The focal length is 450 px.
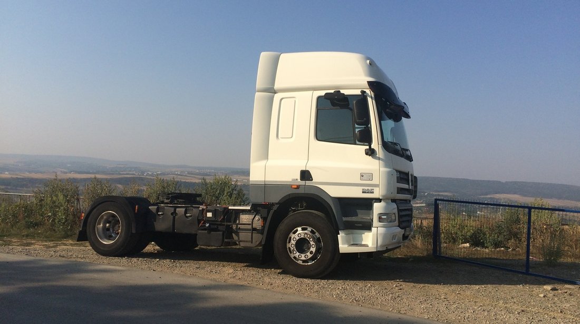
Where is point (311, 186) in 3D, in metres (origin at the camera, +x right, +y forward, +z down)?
(0.37, 7.68, 0.41)

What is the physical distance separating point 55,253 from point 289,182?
5632 mm

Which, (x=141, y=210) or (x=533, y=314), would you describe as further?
(x=141, y=210)

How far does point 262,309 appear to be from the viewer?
576 cm

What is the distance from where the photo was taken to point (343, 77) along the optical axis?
25.6 feet

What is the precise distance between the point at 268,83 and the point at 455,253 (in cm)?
605

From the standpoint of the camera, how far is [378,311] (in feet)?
19.5

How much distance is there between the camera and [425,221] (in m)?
11.3

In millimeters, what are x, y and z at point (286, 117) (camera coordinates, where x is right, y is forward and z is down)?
(-71, 8047, -803)

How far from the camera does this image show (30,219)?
15.6 meters

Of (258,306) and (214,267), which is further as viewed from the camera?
(214,267)

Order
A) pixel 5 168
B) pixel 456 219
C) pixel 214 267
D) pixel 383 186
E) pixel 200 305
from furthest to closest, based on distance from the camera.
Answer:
pixel 5 168
pixel 456 219
pixel 214 267
pixel 383 186
pixel 200 305

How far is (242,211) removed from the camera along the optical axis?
8500mm

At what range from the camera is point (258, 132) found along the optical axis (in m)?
8.08

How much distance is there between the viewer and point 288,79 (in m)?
8.13

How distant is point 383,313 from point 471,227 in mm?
5826

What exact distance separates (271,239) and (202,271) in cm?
140

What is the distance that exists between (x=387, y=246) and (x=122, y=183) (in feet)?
42.6

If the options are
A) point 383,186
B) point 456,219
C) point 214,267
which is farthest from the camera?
point 456,219

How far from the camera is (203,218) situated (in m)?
8.91

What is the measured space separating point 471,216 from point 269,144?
5454 millimetres

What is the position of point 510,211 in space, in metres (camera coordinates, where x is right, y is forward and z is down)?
(4.84, 9.88, 1.09)

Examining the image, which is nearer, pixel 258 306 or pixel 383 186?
pixel 258 306
